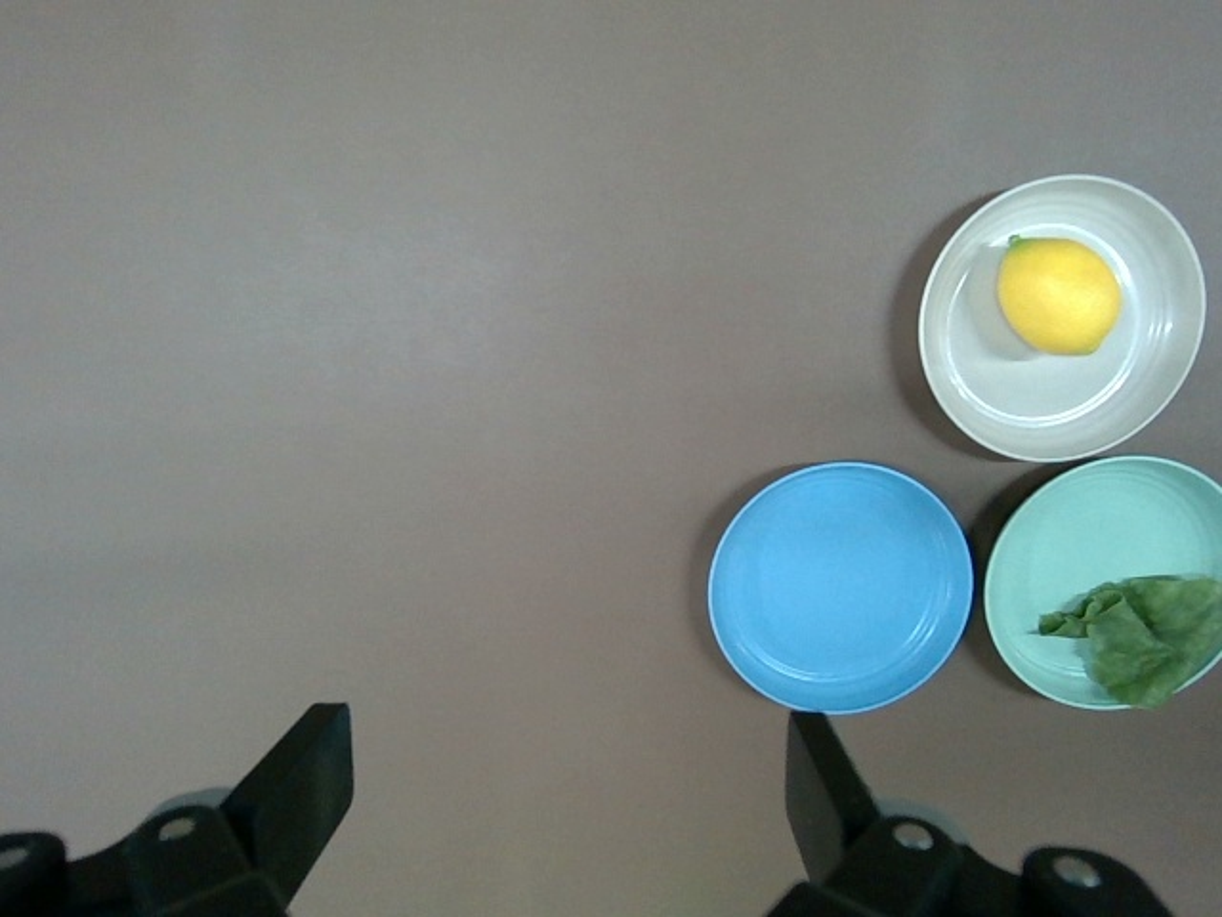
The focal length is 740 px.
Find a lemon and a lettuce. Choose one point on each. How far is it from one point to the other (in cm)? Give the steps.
Lemon: pixel (1058, 291), depth ≈ 47.8 cm
Lettuce: pixel (1152, 629), depth ≈ 56.8 cm
Difference across the image ≈ 27.1 cm
Depth difference = 56.8 - 47.8 = 9.0 cm
Total distance = sqrt(difference across the image^2 + depth difference^2) = sqrt(27.1^2 + 9.0^2) = 28.6 cm
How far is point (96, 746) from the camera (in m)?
0.62
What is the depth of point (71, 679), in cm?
61.3
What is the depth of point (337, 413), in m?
0.57
